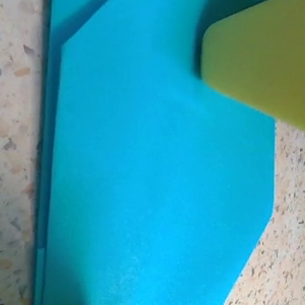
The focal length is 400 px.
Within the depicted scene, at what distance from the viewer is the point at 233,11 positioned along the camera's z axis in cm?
11.6

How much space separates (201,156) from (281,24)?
0.128 feet

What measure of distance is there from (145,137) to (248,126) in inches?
1.83

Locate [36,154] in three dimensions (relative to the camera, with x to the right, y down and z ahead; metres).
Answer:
(-0.023, 0.000, 0.077)

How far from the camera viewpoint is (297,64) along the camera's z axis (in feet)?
0.29

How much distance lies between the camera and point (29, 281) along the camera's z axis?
0.08 metres

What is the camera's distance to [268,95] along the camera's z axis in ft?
0.30

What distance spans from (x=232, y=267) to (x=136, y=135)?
6.8 cm

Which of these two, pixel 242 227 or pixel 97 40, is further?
pixel 242 227

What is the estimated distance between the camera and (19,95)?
73 mm

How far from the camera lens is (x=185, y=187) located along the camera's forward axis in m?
0.11

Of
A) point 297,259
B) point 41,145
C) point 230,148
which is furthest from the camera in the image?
point 297,259

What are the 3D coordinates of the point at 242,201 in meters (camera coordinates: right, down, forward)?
(0.029, 0.016, 0.135)

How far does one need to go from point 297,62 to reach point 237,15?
1.8 cm

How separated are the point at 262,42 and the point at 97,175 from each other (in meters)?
0.05

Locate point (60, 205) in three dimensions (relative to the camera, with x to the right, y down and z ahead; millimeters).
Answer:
(-19, 11, 80)

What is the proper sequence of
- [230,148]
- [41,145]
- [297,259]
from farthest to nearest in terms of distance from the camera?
[297,259], [230,148], [41,145]

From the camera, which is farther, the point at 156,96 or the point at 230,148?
the point at 230,148

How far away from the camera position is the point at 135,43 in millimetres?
90

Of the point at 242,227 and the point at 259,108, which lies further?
the point at 242,227

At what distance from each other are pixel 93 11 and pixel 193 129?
0.04 m

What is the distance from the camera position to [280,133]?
157 mm

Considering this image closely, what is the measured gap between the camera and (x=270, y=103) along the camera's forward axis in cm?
9.3
